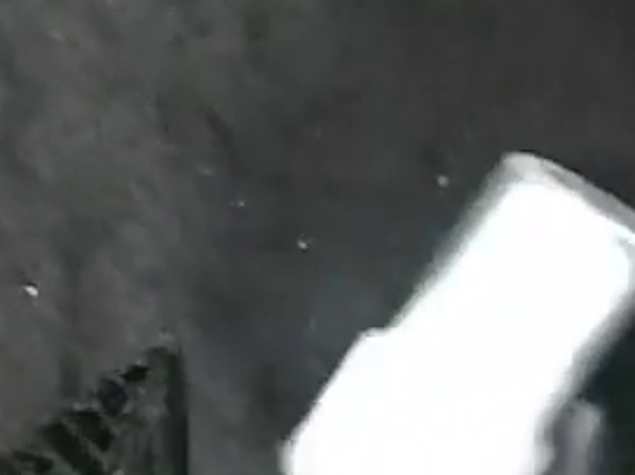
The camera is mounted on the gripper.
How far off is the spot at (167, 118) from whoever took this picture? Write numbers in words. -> thirteen centimetres
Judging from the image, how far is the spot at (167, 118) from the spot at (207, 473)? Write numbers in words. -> five centimetres
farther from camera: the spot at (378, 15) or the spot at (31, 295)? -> the spot at (31, 295)
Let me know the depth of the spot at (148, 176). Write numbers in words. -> thirteen centimetres
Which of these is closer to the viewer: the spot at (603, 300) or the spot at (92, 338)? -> the spot at (603, 300)
